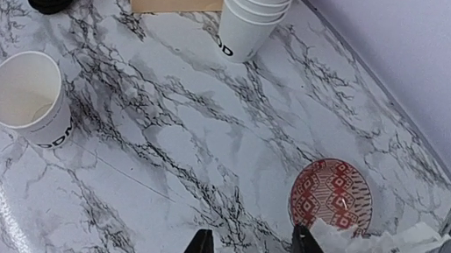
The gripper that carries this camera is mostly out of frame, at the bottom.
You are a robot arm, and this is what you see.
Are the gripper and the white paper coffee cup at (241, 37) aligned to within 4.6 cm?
Yes
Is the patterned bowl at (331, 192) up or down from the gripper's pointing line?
down
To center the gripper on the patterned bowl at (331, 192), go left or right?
right
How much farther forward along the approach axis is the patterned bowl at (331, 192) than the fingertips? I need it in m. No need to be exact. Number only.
0.20
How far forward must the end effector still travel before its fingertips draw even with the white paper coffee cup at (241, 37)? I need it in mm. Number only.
327
